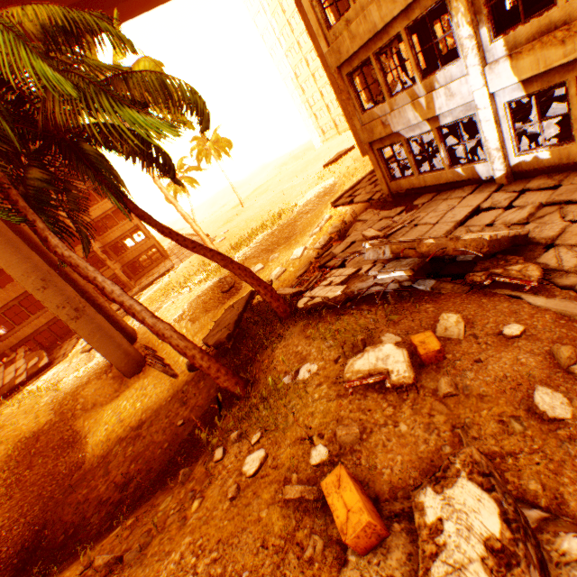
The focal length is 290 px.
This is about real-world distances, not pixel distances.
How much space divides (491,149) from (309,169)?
141ft

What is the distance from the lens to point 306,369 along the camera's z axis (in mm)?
6016

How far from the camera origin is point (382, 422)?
423 cm

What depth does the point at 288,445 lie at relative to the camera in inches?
181

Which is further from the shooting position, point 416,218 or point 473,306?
point 416,218

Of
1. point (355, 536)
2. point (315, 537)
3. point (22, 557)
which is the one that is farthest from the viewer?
point (22, 557)

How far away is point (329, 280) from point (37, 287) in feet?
46.9

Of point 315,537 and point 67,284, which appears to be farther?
point 67,284

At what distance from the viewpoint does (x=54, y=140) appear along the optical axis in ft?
26.1

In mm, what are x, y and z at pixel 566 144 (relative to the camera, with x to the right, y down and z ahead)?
(7163, -3703, 7430)

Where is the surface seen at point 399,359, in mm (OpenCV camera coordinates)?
(1862, 1183, 4824)

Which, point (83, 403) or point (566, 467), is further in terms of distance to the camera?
point (83, 403)

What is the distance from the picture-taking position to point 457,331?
196 inches

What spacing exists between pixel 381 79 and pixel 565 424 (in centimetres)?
1121

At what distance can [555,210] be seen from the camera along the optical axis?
684cm

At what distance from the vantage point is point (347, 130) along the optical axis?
193 ft

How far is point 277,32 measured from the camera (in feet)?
185

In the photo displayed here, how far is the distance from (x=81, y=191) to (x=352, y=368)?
10417mm

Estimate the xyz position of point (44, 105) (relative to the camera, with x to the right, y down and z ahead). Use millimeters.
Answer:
(-5296, -3965, 6266)

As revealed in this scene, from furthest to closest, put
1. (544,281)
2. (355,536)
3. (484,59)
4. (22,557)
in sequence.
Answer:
(22,557), (484,59), (544,281), (355,536)

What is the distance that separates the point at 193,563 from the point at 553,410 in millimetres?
4793

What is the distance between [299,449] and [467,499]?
92.9 inches

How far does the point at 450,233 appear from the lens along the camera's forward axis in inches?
332
